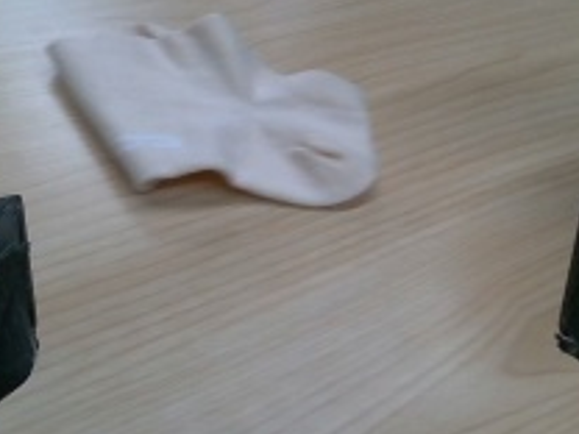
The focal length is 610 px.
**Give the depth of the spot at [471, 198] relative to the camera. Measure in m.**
Close to 0.232 metres.

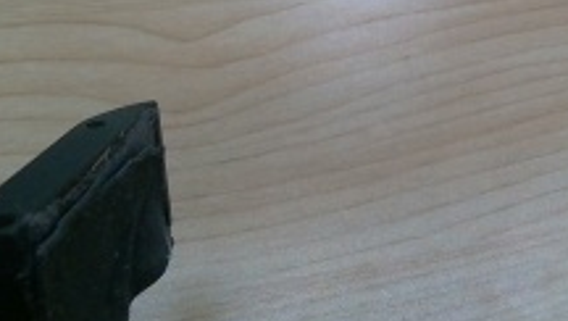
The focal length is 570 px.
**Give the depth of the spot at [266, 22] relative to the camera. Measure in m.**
Close to 0.161 metres.

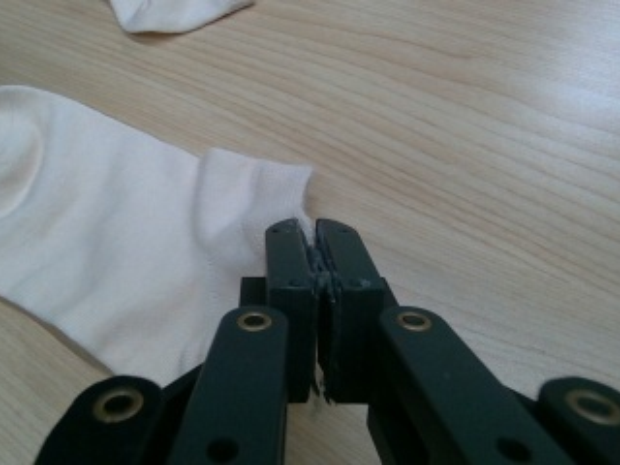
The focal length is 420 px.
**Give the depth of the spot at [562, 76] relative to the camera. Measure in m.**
Close to 0.180 metres.

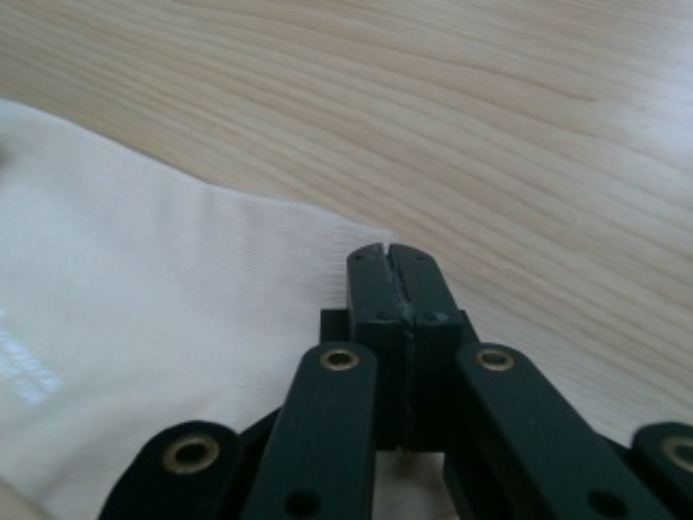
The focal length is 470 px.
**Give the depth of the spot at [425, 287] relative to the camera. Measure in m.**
Close to 0.086 metres.

